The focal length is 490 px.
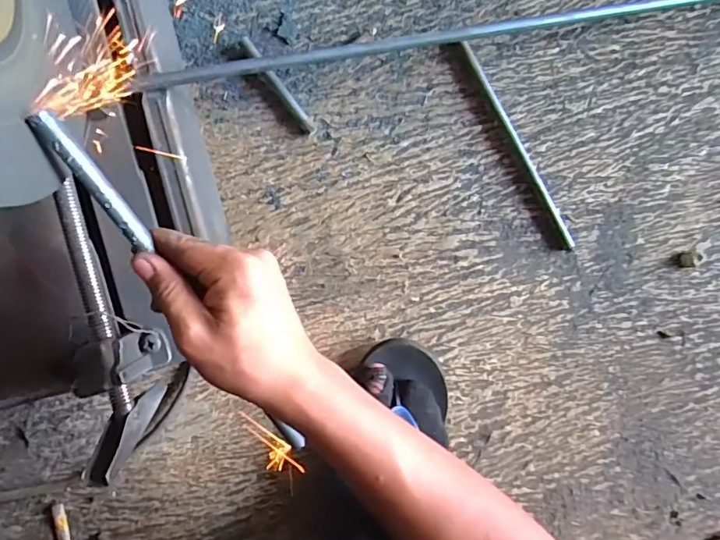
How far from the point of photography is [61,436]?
481mm

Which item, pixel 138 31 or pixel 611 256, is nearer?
pixel 138 31

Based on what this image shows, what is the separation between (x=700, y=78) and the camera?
1.749ft

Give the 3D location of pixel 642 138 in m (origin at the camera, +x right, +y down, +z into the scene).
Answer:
(0.307, -0.143, 0.529)

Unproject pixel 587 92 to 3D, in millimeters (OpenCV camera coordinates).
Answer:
(245, -190, 522)

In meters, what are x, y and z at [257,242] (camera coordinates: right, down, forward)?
(-0.104, -0.028, 0.495)

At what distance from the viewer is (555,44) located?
51.8cm

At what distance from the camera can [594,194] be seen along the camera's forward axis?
0.526 m

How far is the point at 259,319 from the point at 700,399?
1.716ft

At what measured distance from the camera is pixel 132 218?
27.7cm

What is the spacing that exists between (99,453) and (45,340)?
0.392 ft

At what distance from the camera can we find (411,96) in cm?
50.8

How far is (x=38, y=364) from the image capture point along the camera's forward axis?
0.409 m

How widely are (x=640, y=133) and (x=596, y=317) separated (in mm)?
205

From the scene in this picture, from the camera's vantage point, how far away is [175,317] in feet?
0.881

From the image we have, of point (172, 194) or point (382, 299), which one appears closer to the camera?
point (172, 194)

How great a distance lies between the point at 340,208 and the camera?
0.504 metres

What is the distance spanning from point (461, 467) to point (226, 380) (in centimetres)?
15.3

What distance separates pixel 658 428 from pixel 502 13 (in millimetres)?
480

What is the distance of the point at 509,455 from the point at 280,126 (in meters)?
0.423

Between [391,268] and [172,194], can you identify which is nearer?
[172,194]
